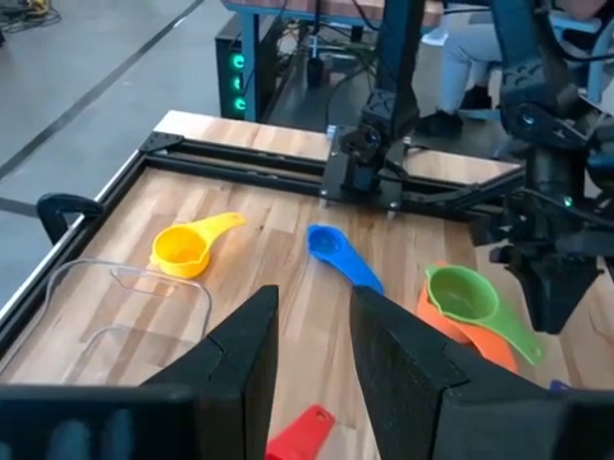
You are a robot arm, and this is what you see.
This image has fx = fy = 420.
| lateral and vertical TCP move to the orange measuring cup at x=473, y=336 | 19.6 centimeters to the right, 20.1 centimeters down |
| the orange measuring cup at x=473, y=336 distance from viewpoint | 44.4 centimeters |
